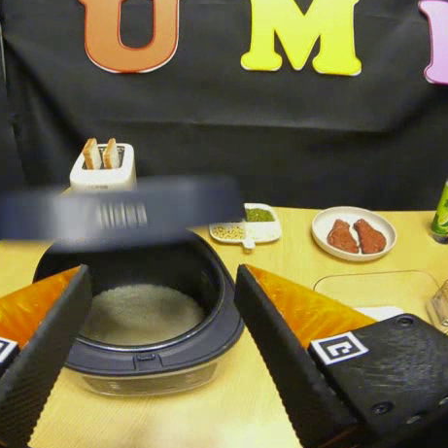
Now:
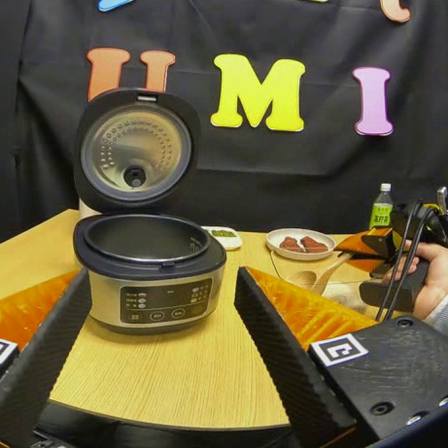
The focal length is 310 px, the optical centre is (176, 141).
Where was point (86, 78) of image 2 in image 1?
[80, 24]
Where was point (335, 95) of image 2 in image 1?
[398, 32]
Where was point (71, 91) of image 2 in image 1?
[64, 43]
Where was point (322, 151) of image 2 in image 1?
[383, 101]
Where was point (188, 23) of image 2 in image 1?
out of view
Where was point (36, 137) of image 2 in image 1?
[34, 102]
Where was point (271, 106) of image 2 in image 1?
[319, 42]
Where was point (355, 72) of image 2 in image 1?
[420, 4]
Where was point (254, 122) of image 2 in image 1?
[297, 64]
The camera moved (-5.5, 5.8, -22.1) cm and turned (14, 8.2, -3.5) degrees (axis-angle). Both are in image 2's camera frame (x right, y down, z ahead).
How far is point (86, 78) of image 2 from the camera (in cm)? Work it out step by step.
In image 1: (80, 24)
Lens distortion: too large to triangulate
Depth by eye: about 104.3 cm
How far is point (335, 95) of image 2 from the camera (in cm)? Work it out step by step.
In image 1: (398, 32)
Lens distortion: too large to triangulate
Depth by eye: about 99.8 cm
